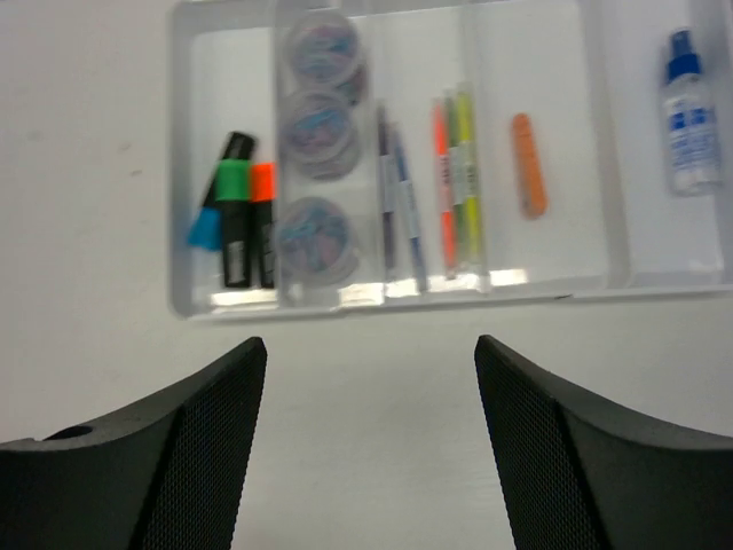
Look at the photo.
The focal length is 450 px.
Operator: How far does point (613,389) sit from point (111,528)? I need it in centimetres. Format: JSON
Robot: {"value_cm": 37.1}
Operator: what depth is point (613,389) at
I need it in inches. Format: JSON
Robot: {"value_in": 13.9}
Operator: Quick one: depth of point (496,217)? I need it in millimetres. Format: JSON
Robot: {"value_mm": 369}
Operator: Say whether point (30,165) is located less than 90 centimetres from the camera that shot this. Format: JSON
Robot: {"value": true}
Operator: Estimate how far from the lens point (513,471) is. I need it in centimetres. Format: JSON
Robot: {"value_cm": 11.2}
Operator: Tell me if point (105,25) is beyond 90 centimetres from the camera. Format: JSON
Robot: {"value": false}
